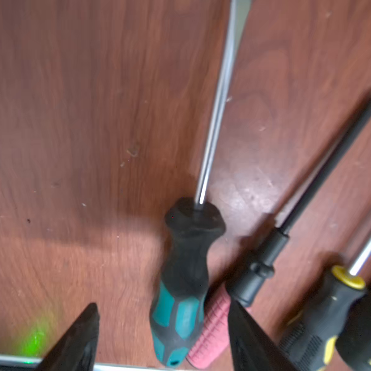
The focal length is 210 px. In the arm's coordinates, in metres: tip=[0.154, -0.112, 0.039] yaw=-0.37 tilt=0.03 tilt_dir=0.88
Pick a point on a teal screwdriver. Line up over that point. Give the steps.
Teal screwdriver: pixel (178, 308)
Spot straight below the gripper: (166, 293)
Error right in the image: about 0.005 m
Error up in the image: about -0.005 m
Image right, in the arm's axes = (cos(yaw), sin(yaw)) = (cos(-0.37), sin(-0.37)) = (0.932, -0.362)
Image up, in the arm's axes = (-sin(yaw), cos(yaw)) = (0.362, 0.932)
Move = error right * image right + error up * image up = 0.005 * (0.932, -0.362) + (-0.005) * (0.362, 0.932) = (0.003, -0.006) m
Target = tip + move = (0.154, -0.112) + (0.003, -0.006) = (0.157, -0.118) m
Distance to move = sqrt(0.003^2 + (-0.006)^2) = 0.007 m
Lined up before moving (within 0.02 m)? 0.007 < 0.02, so yes
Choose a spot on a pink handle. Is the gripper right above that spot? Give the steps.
Pink handle: pixel (210, 334)
Spot straight below the gripper: (166, 293)
Error right in the image: about 0.025 m
Error up in the image: about -0.041 m
Image right, in the arm's axes = (cos(yaw), sin(yaw)) = (cos(-0.37), sin(-0.37)) = (0.932, -0.362)
Image up, in the arm's axes = (-sin(yaw), cos(yaw)) = (0.362, 0.932)
Move = error right * image right + error up * image up = 0.025 * (0.932, -0.362) + (-0.041) * (0.362, 0.932) = (0.008, -0.047) m
Target = tip + move = (0.154, -0.112) + (0.008, -0.047) = (0.162, -0.159) m
Distance to move = sqrt(0.008^2 + (-0.047)^2) = 0.048 m
Lined up (within 0.02 m)? 0.048 >= 0.02, so no
